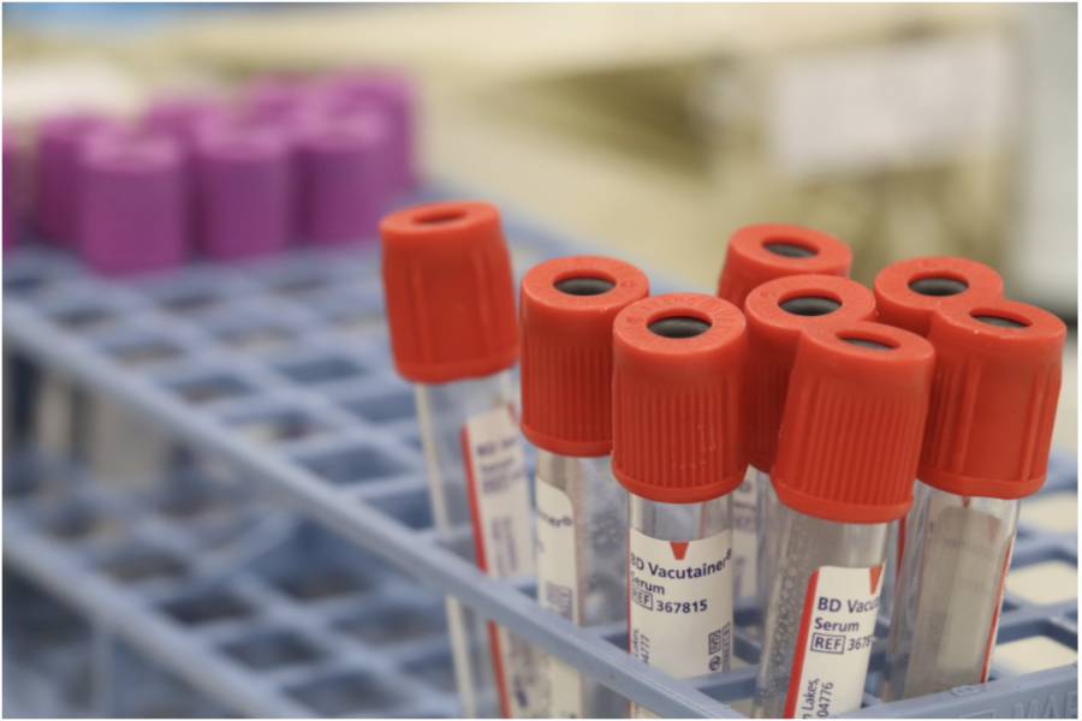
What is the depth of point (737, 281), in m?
0.42
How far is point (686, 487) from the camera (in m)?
0.40
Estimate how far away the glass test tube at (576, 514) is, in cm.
41.4
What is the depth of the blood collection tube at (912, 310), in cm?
40.6
